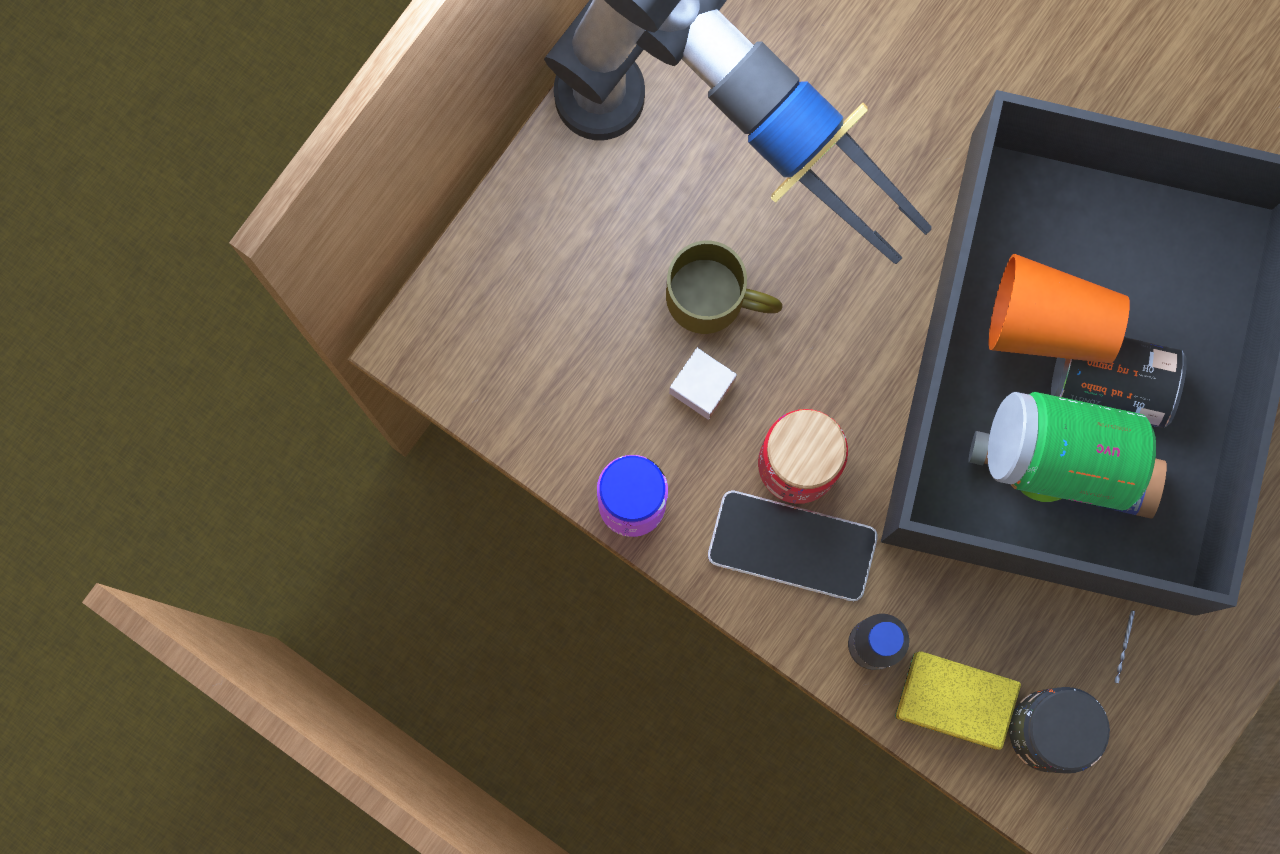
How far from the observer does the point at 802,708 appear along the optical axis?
3.343 m

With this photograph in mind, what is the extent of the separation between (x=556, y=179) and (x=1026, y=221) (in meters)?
0.446

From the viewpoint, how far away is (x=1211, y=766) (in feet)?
8.116

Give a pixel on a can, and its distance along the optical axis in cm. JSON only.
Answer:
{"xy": [1127, 380], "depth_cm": 243.9}

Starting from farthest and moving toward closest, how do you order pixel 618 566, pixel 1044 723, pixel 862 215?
1. pixel 618 566
2. pixel 862 215
3. pixel 1044 723

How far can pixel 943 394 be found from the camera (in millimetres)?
2511

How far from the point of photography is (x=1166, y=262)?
8.289 feet

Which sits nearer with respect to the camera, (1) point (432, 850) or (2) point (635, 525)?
(1) point (432, 850)

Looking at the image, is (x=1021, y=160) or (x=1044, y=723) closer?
(x=1044, y=723)

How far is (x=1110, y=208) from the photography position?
2.532 meters

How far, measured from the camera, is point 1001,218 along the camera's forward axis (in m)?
2.531

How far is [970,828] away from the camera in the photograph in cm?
332.6

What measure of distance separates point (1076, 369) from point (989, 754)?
14.35 inches

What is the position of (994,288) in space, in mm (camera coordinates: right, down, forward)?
(334, -131, 2523)

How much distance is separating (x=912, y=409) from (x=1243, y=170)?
0.369 meters

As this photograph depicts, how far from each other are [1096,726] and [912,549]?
249 mm

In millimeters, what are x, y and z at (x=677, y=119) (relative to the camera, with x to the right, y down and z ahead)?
(36, -292, 2544)

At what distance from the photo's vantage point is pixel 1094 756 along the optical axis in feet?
7.736
